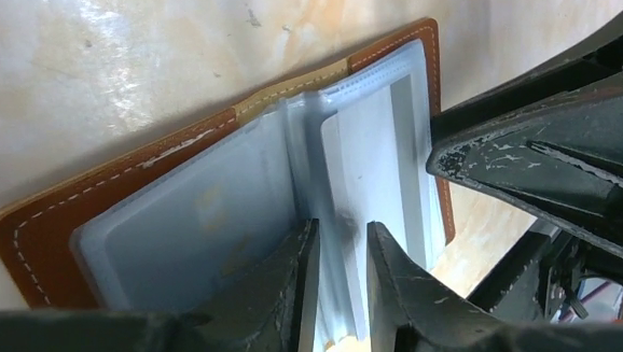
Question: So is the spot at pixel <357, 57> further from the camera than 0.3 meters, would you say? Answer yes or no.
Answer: No.

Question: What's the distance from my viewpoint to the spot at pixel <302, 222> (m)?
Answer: 0.141 meters.

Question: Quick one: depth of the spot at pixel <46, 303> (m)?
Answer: 0.101 meters.

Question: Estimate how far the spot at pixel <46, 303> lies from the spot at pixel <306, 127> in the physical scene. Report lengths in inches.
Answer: 3.0 inches.

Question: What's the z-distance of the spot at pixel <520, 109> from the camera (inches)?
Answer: 6.1 inches.

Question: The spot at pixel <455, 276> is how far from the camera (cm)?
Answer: 25.1 centimeters.

